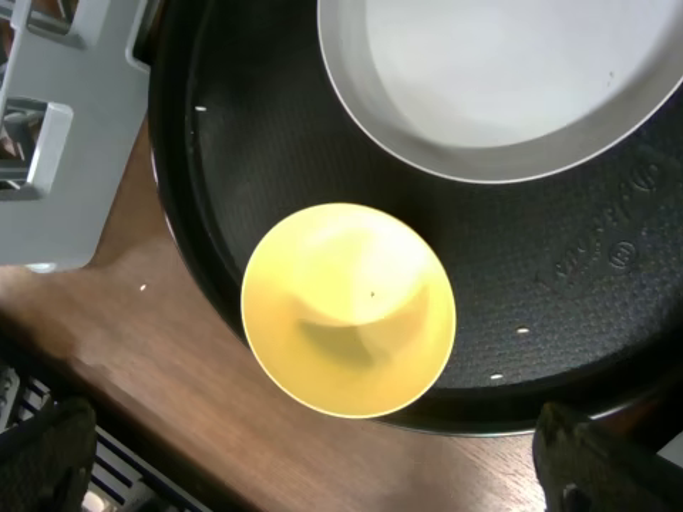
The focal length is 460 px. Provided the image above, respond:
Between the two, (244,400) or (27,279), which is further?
(27,279)

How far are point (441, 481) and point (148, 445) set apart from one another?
22.9 centimetres

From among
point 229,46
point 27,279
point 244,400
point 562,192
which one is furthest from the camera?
point 27,279

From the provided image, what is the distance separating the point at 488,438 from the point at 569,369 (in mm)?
66

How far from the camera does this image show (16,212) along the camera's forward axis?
0.264 meters

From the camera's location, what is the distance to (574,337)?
270 mm

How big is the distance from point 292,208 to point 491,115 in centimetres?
13.1

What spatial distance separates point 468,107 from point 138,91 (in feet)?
0.691

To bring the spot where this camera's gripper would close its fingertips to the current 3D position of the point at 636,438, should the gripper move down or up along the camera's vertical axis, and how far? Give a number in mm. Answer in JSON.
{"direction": "down", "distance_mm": 67}

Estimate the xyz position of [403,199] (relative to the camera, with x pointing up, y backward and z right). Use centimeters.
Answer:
(3.4, -28.2, 3.7)

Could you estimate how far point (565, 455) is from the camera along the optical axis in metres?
0.086

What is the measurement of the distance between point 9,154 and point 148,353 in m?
0.169

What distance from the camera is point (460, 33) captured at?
0.843 feet

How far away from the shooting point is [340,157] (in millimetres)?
287

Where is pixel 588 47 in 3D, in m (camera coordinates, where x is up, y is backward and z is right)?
(0.107, -0.243, 0.126)

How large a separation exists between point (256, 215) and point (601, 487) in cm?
26.0

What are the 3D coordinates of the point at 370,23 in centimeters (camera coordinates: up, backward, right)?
(13.4, -26.7, 1.7)

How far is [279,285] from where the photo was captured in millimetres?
287

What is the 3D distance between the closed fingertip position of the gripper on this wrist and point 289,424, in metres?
0.251

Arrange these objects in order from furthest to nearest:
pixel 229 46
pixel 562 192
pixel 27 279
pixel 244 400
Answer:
pixel 27 279 → pixel 244 400 → pixel 229 46 → pixel 562 192

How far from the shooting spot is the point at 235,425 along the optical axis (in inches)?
13.39

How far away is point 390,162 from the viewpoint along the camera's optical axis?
28.0 cm

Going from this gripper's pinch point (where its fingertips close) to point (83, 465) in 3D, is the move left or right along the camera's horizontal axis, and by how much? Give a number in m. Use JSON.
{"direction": "left", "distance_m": 0.045}

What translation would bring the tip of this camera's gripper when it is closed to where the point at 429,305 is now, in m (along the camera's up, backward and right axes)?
(0.006, -0.179, 0.057)

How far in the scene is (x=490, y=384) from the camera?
0.938ft

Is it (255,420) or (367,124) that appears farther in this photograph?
(255,420)
